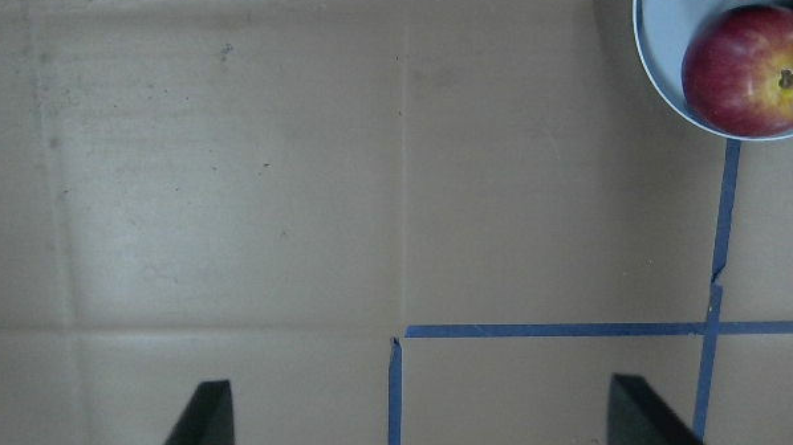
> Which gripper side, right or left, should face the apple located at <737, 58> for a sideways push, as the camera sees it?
Right
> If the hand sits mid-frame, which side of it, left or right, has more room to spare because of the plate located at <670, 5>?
Left
